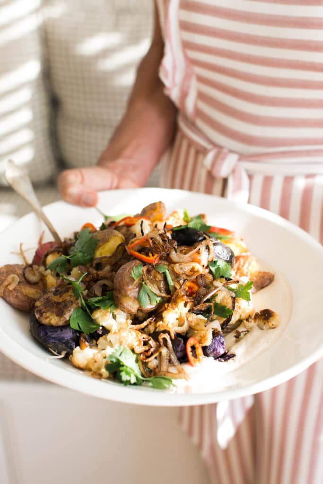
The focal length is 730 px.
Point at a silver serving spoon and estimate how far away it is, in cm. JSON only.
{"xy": [27, 193], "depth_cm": 82.4}
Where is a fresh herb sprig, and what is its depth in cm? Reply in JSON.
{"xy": [133, 370], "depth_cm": 61.1}
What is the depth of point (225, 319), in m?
0.659
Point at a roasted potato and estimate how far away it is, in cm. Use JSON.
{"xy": [55, 337], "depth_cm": 63.3}
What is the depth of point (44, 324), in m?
0.639
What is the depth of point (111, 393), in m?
0.578
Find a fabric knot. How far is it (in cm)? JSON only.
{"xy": [229, 172], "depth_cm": 84.1}
